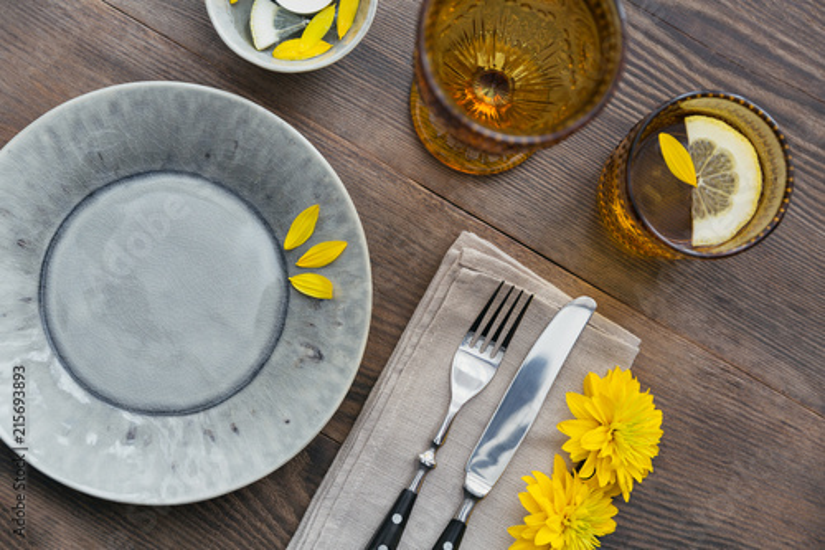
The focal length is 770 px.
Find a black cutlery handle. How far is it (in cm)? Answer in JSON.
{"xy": [393, 522], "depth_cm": 43.8}
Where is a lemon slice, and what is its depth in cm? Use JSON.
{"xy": [721, 180], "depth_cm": 44.8}
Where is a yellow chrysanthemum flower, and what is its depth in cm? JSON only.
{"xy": [612, 430], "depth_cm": 42.9}
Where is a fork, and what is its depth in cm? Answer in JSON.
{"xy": [461, 390], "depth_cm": 44.8}
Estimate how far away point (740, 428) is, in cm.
47.7
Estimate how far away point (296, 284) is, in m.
0.433
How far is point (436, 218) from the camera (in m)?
0.465
